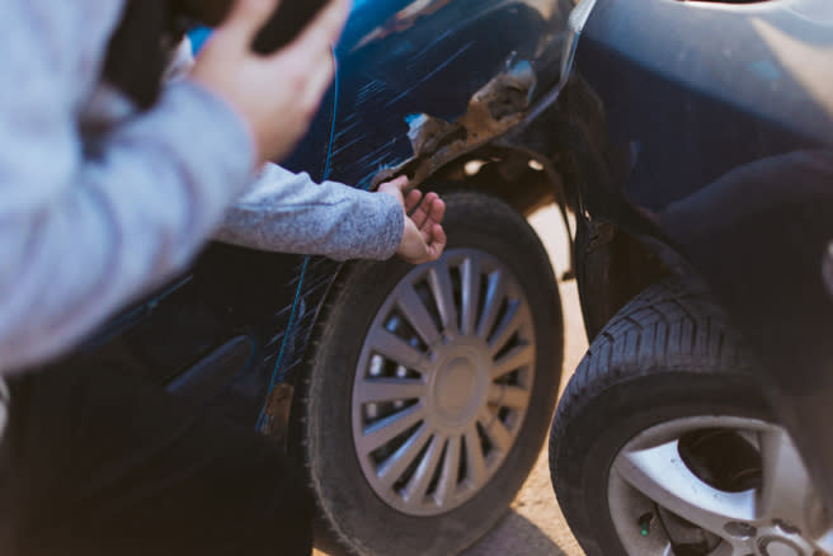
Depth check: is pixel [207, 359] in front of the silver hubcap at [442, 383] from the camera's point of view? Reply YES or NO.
YES
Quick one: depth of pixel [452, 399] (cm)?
Roughly 170.3 cm from the viewpoint.
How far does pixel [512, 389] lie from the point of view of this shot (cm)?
The camera is 179.8 cm from pixel [512, 389].
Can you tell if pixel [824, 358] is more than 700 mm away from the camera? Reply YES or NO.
YES
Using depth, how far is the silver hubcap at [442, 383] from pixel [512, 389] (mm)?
About 159 mm, straight-line.
